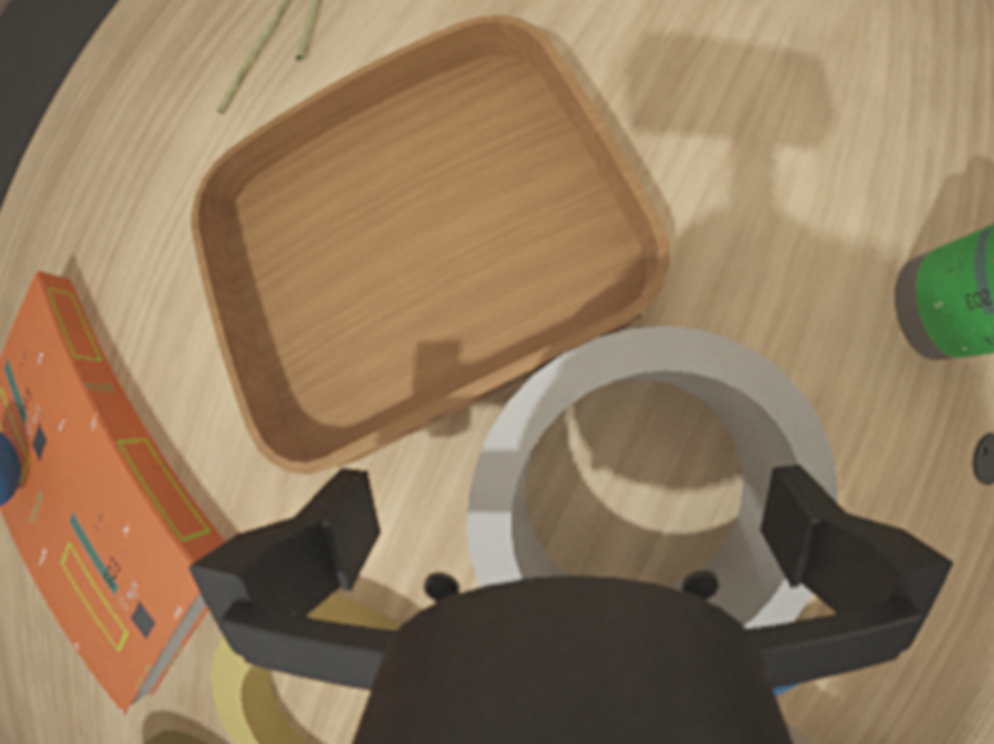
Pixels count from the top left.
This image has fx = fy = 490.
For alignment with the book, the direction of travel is left.
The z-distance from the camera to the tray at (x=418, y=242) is 16.3 centimeters.
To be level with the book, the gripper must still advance 1.1 centimeters.
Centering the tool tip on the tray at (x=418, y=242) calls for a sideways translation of 5.3 centimeters to the left.
